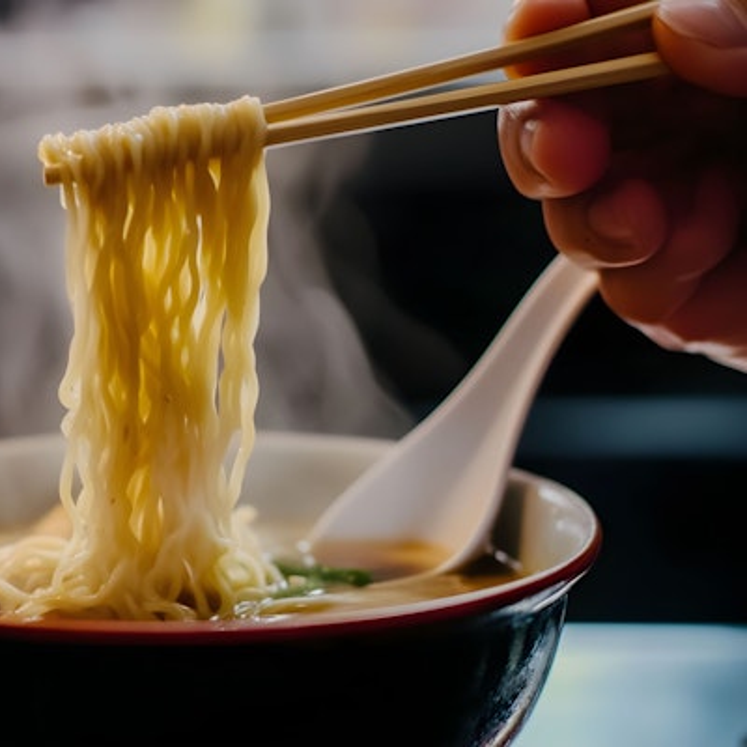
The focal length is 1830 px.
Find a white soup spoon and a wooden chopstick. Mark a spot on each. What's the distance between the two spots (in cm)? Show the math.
White soup spoon: pixel (460, 439), depth ≈ 43.6 cm
Wooden chopstick: pixel (467, 98), depth ≈ 35.7 cm
Offset across the image ≈ 7.0 cm
Depth offset = 43.6 - 35.7 = 7.9 cm
Straight-line distance = √(offset across the image² + depth offset²) = √(7.0² + 7.9²) = 10.6 cm
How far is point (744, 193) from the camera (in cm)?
41.5
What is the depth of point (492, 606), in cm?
31.3
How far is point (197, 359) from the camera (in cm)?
39.2
